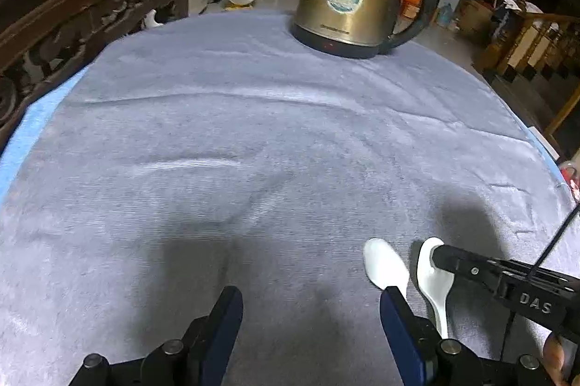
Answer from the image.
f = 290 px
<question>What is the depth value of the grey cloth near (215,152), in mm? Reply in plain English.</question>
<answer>In this image, the depth of the grey cloth near (215,152) is roughly 231 mm.</answer>
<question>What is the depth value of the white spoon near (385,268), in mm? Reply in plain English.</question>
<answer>In this image, the depth of the white spoon near (385,268) is roughly 202 mm.</answer>
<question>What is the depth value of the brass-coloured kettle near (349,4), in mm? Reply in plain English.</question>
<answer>In this image, the depth of the brass-coloured kettle near (349,4) is roughly 318 mm.</answer>
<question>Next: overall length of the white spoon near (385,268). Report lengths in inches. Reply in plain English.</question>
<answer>In real life, the white spoon near (385,268) is about 1.9 in long.</answer>
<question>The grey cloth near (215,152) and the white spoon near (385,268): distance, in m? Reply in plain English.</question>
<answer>Measured point to point, the grey cloth near (215,152) and the white spoon near (385,268) are 0.167 m apart.</answer>
